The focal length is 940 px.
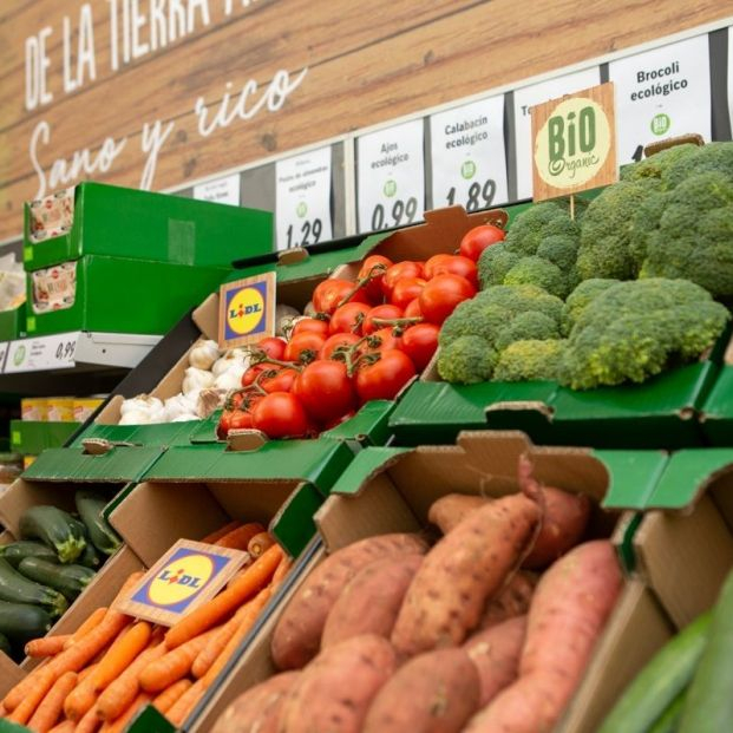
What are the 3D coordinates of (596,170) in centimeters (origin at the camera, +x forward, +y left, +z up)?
(201, -49, 42)

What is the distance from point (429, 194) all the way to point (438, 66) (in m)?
0.50

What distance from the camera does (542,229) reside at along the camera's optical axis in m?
2.15

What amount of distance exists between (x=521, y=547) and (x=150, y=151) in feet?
13.4

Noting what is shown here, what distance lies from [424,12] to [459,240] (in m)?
1.43

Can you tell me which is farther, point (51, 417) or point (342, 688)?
point (51, 417)

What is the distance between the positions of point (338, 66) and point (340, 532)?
2.83 m

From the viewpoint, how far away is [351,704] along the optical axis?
3.80ft

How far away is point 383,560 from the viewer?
1.48 meters

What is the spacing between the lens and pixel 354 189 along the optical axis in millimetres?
3844

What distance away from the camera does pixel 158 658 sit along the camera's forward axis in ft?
6.08

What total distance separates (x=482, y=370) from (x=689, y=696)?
867 mm

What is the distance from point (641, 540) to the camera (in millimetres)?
1166

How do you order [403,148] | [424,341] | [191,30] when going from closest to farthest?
[424,341] → [403,148] → [191,30]

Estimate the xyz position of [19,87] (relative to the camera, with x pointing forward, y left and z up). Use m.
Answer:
(6.05, 2.24, 1.80)

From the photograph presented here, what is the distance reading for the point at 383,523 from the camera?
1715mm

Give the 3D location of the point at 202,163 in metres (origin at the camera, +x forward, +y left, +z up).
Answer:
(4.64, 0.81, 1.01)

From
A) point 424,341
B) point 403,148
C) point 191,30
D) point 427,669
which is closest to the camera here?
point 427,669

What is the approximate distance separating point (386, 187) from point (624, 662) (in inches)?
110

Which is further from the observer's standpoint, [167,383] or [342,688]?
[167,383]

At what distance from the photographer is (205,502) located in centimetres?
239

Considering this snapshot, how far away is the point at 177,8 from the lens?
190 inches

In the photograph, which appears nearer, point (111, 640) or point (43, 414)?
point (111, 640)
